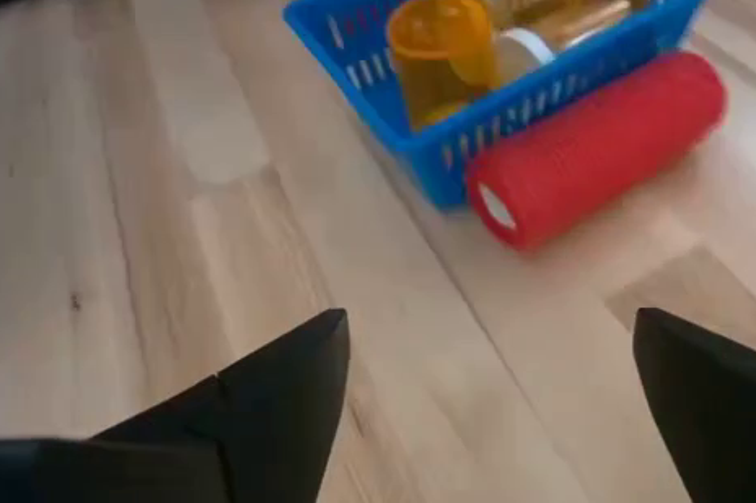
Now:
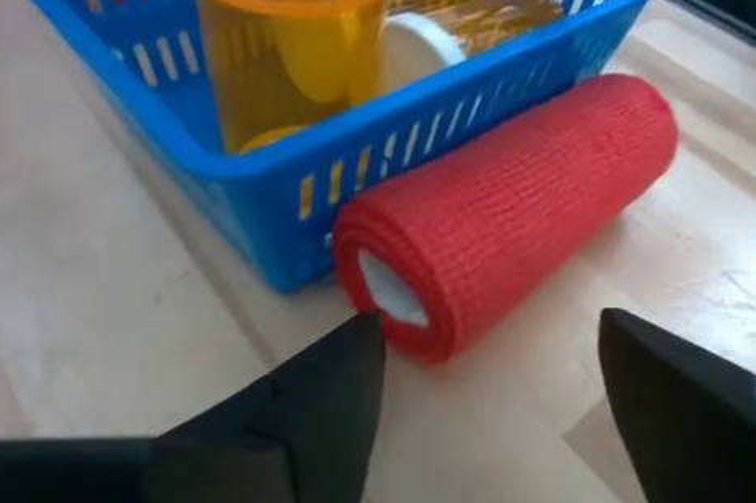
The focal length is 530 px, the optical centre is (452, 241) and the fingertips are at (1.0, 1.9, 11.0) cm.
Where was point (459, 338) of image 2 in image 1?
[536, 238]
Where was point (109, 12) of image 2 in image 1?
[346, 45]
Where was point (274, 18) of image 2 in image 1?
[431, 60]
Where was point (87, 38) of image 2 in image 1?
[332, 65]
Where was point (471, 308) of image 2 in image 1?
[546, 220]
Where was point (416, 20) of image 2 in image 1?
[522, 34]
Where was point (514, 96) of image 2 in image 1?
[591, 77]
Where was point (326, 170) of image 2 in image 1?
[456, 141]
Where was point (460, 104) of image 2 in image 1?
[542, 92]
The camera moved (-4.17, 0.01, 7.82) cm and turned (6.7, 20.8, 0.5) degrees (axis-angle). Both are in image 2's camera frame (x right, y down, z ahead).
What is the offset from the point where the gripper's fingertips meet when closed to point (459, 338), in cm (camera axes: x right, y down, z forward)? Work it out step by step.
Match in image 1: (536, 238)
Lens distortion: small
Without the rotation = (536, 238) rotated by (-6.7, -20.8, -0.5) degrees = (341, 301)
Disparity in x = 341 - 459 = -118 px
Pixels from centre = 341 - 452 = -111 px
Depth = (focal length * move right - pixels from centre * move ahead) / disparity = (530 * (-4.17) - (-111) * 7.82) / (-118) = (-2210.1 - (-868.02)) / (-118) = -1342.08 / (-118) = 11.4 cm
Right of the camera = (x - centre x) * depth / focal length = (459 - 452) * 11.4 / 530 = 0.2 cm
Down from the camera = (y - centre y) * depth / focal length = (338 - 241) * 11.4 / 530 = 2.1 cm
From the fingertips = (right, down, depth) - fingertips = (0.2, 2.1, 11.4) - (1.0, 1.9, 11.0) = (-0.8, 0.2, 0.4) cm
Is that point where the fingertips would close? yes
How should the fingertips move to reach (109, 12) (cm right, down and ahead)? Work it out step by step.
Match in image 1: (346, 45)
Lens distortion: small
Without the rotation = (346, 45) rotated by (-6.7, -20.8, -0.5) degrees = (127, 91)
Disparity in y = 91 - 12 = 79 px
Pixels from centre = 91 - 241 = -150 px
Depth = (focal length * move down - pixels from centre * move ahead) / disparity = (530 * 0.01 - (-150) * 7.82) / 79 = (5.3 - (-1173)) / 79 = 1178.3 / 79 = 14.9 cm
Right of the camera ≈ -9.8 cm
Down from the camera ≈ -6.5 cm
From the fingertips = (right, down, depth) - fingertips = (-9.8, -6.5, 14.9) - (1.0, 1.9, 11.0) = (-10.8, -8.4, 3.9) cm
Is that point where the fingertips would close? no
